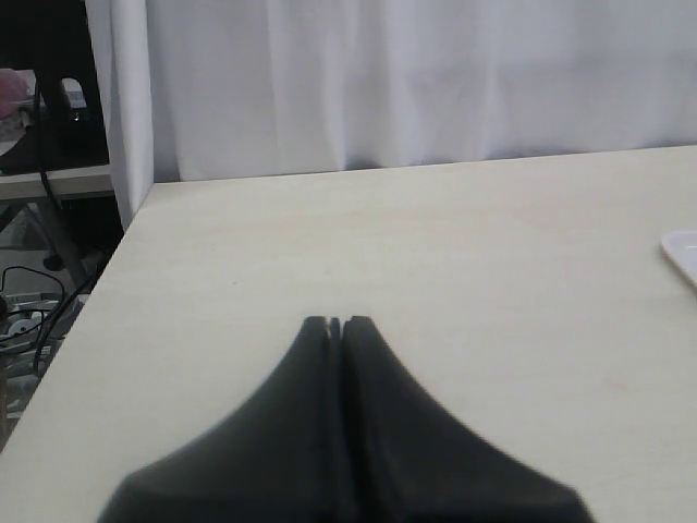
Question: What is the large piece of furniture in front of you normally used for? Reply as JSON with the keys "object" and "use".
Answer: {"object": "table", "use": "holding things on a flat surface for work or other activities"}

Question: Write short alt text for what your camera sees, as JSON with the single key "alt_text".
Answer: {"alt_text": "Dark gripper fingers over a mostly empty pale table, with a white curtain behind it, cables at the left and part of a white object at the right edge."}

Question: Find the distance between the point at x=245, y=234 and the camera. Write numbers in words.
Answer: fifty-seven centimetres

Question: Let me check the distance from the tray @ x=681, y=254 to the point at x=424, y=114. Write numbers in words.
Answer: thirty-two centimetres

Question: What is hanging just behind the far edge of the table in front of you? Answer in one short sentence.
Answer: A white curtain is hanging behind the far edge of the table.

Question: Find the distance between the tray @ x=681, y=254 and the camera. Write numbers in words.
Answer: forty-seven centimetres

